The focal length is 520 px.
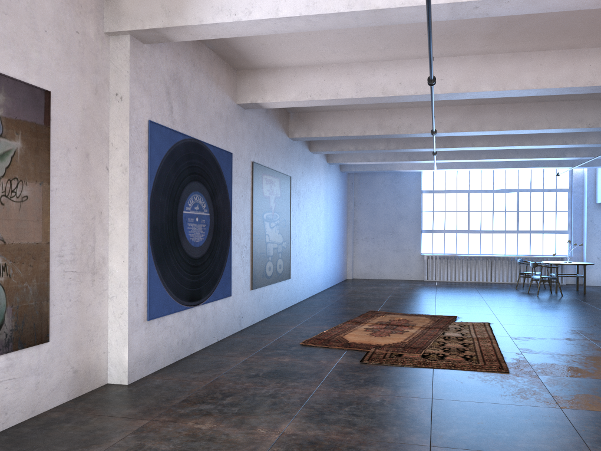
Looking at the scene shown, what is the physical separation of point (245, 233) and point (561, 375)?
193 inches

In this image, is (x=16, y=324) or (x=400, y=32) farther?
(x=400, y=32)

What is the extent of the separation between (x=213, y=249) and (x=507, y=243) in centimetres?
1229

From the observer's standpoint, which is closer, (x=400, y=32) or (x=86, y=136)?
(x=86, y=136)

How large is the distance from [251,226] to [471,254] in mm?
10411

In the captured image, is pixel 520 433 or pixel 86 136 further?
pixel 86 136

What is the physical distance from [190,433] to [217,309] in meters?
3.40

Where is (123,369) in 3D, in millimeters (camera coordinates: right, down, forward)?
(-1757, 1436, 5236)

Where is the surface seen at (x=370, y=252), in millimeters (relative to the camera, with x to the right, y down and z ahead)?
(2390, 920, 17596)

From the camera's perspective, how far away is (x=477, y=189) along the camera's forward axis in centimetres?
1684

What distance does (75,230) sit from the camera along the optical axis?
15.8ft

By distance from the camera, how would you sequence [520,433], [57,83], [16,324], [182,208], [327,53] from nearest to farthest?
[520,433] → [16,324] → [57,83] → [182,208] → [327,53]

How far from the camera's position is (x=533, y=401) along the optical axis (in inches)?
182

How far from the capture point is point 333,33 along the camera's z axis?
21.2 ft

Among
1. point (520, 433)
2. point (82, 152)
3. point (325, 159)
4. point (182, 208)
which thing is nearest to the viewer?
point (520, 433)

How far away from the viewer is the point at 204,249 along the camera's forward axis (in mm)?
6871

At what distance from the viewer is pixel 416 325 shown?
839 cm

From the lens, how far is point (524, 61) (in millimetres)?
6923

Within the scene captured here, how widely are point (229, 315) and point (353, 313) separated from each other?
3024 millimetres

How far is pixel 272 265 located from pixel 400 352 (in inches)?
145

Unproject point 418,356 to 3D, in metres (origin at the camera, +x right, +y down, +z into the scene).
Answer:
(1.44, 1.60, 6.28)

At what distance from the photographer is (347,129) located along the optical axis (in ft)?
34.1

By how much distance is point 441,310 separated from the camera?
10.3 meters
